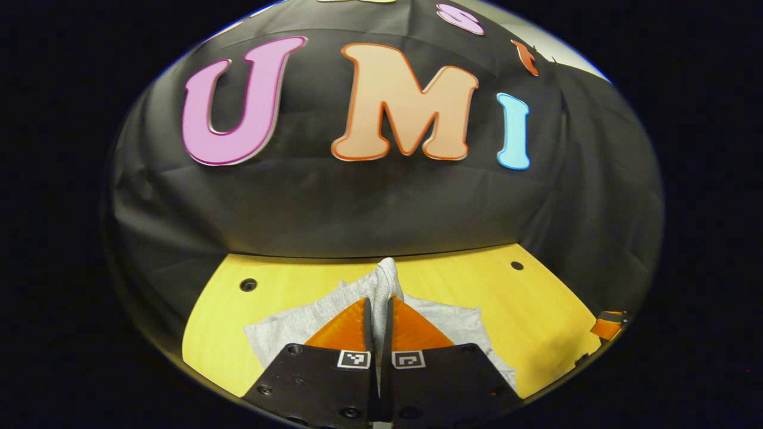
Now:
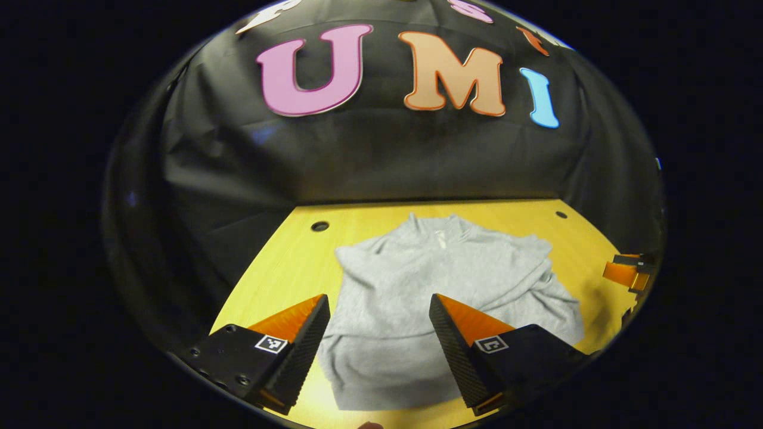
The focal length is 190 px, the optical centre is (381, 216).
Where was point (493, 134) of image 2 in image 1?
[449, 183]
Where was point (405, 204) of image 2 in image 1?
[339, 262]
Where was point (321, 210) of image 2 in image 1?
[253, 262]
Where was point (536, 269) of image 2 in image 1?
hidden
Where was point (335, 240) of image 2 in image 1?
[263, 302]
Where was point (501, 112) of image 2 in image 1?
[461, 155]
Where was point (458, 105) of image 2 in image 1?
[405, 150]
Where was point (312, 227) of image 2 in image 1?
[241, 285]
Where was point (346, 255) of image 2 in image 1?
[267, 335]
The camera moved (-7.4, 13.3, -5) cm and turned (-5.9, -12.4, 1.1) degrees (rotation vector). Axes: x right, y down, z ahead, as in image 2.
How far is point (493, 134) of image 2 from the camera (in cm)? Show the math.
Match in image 1: (449, 183)
Lens distortion: too large to triangulate
Estimated depth ~ 44.7 cm
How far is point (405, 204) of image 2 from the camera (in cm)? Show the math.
Match in image 1: (339, 262)
Lens distortion: too large to triangulate
Estimated depth ~ 57.5 cm
